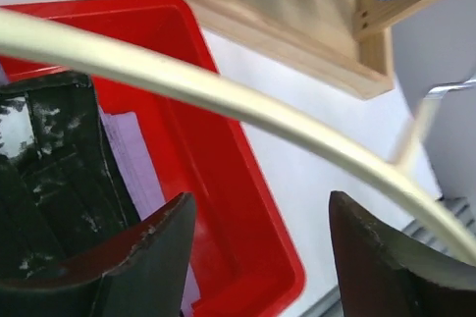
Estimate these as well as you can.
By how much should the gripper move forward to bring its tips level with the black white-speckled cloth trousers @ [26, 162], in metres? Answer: About 0.058m along the axis.
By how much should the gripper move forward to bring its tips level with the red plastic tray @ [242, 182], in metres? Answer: About 0.119m along the axis.
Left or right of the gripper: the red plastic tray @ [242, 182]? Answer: left
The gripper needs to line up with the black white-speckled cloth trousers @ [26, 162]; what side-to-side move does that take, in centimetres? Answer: It's 14.4cm to the left.
